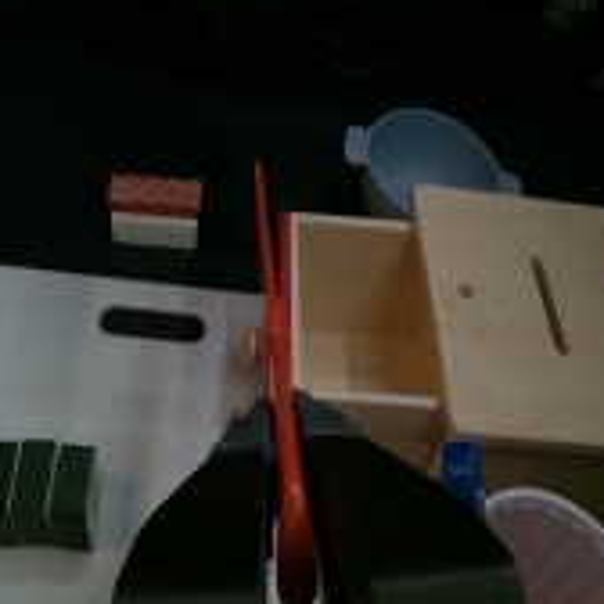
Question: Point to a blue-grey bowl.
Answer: (436,149)

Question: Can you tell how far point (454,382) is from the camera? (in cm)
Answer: 29.2 centimetres.

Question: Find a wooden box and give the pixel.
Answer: (497,310)

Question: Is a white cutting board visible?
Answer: Yes.

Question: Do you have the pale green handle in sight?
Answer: No.

